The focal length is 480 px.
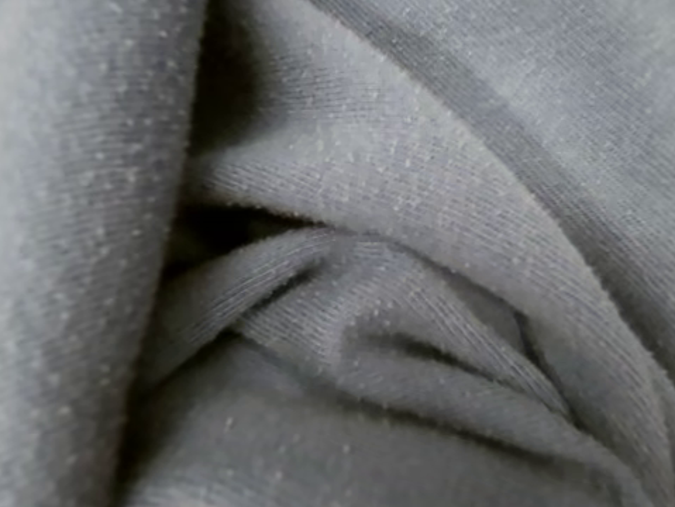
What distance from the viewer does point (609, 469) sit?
0.077m

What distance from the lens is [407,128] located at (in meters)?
0.079

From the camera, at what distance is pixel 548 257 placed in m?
0.077

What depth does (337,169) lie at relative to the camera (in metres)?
0.079

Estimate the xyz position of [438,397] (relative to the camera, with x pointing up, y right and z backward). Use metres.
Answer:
(-0.024, 0.017, -0.080)

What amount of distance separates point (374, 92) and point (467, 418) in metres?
0.056

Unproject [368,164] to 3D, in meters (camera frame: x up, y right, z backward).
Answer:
(0.015, 0.005, -0.078)

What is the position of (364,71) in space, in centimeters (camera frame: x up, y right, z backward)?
(3.1, 0.5, -7.9)

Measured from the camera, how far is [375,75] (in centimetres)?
7.9

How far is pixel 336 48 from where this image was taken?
79 millimetres

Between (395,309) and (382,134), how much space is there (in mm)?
30

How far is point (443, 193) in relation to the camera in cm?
7.8

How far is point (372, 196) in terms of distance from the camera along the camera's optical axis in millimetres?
79

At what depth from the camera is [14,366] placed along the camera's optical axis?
6.1cm
